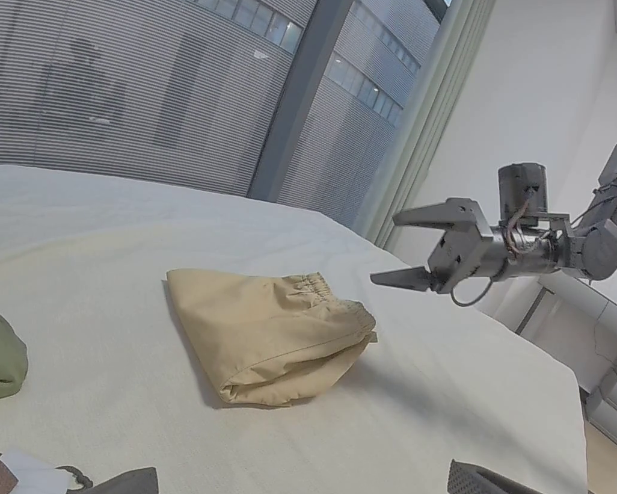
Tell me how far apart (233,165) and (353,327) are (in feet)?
4.251

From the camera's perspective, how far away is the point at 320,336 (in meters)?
0.348

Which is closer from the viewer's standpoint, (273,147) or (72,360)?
(72,360)

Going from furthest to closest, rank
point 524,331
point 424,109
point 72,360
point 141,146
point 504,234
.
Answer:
point 524,331, point 424,109, point 141,146, point 504,234, point 72,360

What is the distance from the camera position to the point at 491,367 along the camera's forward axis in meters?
0.591

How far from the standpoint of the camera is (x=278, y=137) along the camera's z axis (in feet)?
4.920

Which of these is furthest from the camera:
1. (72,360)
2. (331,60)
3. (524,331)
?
(524,331)

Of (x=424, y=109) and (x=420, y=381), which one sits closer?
(x=420, y=381)

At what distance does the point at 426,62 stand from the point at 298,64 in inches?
34.14

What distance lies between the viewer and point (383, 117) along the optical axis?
1.892 metres

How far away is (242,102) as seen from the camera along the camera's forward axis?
1.388 meters

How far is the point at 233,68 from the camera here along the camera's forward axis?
1.281m

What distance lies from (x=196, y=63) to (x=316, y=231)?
84.3 cm

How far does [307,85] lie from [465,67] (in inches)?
48.81

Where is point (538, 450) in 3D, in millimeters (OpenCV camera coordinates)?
(378, 302, 359)

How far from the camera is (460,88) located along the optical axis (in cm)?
195.4

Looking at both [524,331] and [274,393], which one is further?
[524,331]

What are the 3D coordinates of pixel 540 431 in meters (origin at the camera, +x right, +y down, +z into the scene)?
(0.427, 0.306, 0.416)

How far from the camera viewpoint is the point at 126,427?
0.198 metres

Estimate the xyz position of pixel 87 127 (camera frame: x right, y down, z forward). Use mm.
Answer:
(-785, -471, 977)

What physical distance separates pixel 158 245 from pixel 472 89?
2240mm

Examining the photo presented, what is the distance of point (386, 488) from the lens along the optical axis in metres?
0.229

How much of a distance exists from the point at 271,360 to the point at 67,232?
0.438m
